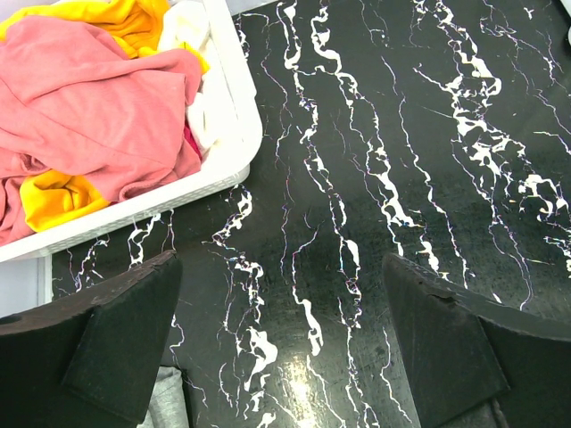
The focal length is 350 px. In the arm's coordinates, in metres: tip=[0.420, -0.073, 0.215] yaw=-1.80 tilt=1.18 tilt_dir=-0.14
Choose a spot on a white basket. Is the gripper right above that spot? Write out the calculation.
White basket: pixel (225, 169)
Where the gripper would land: (324, 298)
Gap right in the picture ≈ -0.068 m
Gap up in the picture ≈ 0.092 m
Picture right, in the arm's axes = (cos(yaw), sin(yaw)) = (cos(-1.80), sin(-1.80)) = (-0.227, -0.974)
Picture up, in the arm's axes = (-sin(yaw), cos(yaw)) = (0.974, -0.227)
Move = gap right × picture right + gap up × picture up = -0.068 × (-0.227, -0.974) + 0.092 × (0.974, -0.227) = (0.105, 0.045) m
Target = tip + move = (0.420, -0.073) + (0.105, 0.045) = (0.525, -0.028) m
Length of the move = √(0.105² + 0.045²) = 0.114 m
Lined up (within 0.02 m)? 0.114 ≥ 0.02, so no
